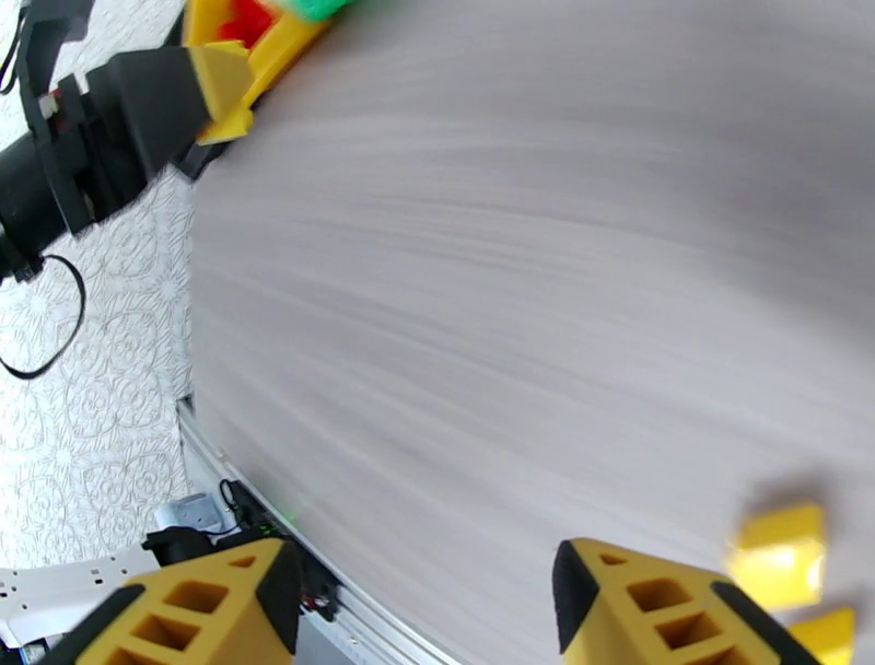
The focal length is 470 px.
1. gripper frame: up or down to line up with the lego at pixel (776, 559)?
down
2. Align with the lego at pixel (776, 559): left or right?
right
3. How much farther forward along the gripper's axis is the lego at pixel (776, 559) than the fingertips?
~0.9 cm
